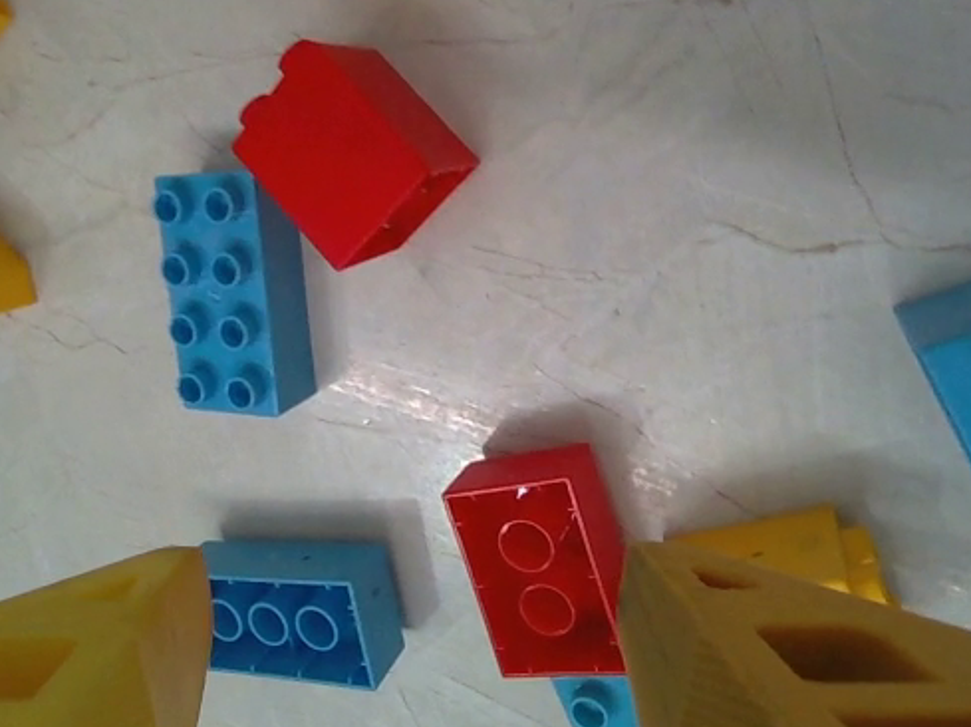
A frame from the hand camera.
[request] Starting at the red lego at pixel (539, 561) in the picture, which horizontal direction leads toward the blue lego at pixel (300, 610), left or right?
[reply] left
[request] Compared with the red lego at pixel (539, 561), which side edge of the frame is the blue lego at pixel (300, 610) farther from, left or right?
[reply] right
